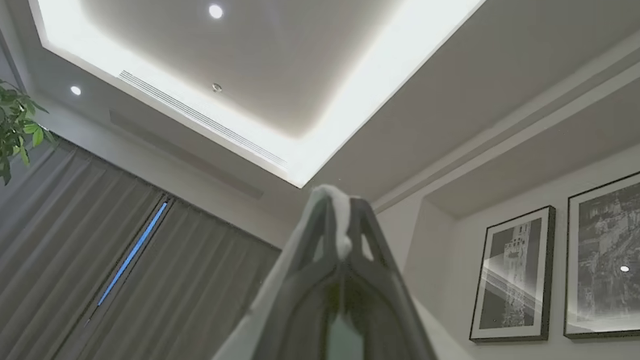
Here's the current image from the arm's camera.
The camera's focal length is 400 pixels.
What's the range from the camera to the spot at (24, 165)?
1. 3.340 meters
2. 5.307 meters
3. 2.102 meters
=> 1
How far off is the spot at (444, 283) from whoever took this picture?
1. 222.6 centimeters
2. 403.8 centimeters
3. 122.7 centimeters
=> 1
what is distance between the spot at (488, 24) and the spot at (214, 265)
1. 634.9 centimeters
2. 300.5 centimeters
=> 2
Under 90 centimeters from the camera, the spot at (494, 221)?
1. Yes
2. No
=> 2
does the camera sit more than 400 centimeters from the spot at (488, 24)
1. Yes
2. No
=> 2
